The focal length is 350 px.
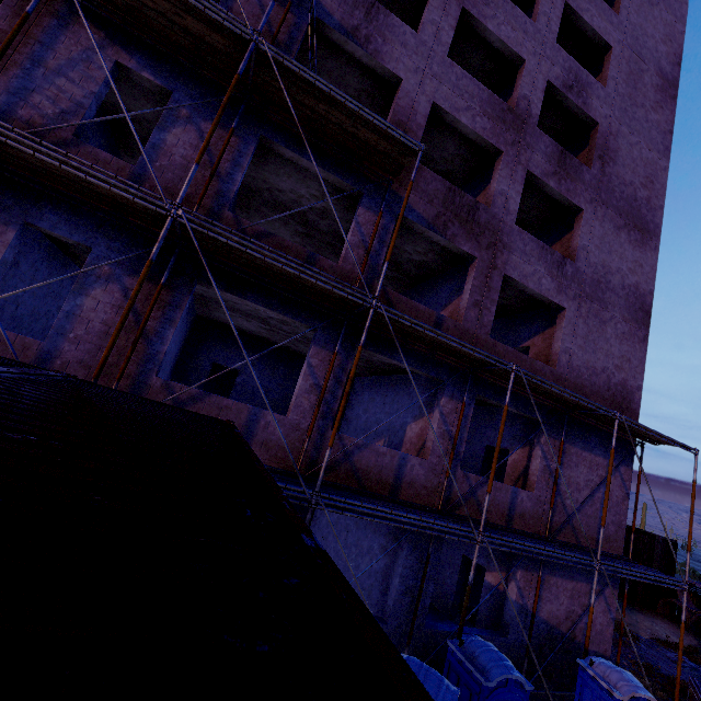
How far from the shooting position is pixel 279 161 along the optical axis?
998cm

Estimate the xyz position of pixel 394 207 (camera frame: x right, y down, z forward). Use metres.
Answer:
(1.24, -3.99, 9.77)

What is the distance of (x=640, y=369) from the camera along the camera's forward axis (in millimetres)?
13266

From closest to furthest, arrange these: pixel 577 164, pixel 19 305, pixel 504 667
pixel 504 667 → pixel 19 305 → pixel 577 164

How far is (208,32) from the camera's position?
23.3 feet

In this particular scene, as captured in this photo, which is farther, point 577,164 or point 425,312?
point 577,164

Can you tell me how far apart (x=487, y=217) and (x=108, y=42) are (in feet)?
34.1

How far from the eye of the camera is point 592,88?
1378cm

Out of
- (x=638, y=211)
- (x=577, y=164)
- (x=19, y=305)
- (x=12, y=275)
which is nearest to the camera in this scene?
(x=12, y=275)

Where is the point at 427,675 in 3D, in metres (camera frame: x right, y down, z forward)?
(1.21, 5.07, 5.47)

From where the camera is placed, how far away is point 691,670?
1633 centimetres

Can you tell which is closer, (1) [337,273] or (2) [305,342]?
(1) [337,273]

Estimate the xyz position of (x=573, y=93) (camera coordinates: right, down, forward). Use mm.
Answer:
(8461, -9750, 13305)

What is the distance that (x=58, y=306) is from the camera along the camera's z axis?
39.2 feet

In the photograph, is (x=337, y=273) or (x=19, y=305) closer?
(x=337, y=273)

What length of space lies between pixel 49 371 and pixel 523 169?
45.2 feet

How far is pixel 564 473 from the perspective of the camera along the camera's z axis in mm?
11281

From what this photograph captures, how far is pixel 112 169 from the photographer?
7.24 meters

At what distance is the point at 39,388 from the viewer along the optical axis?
9.85 ft

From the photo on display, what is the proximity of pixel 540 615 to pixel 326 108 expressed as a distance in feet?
48.8

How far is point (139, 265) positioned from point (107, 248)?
0.64 metres

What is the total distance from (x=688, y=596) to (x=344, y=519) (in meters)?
25.8

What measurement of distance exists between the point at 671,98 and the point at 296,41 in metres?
17.9
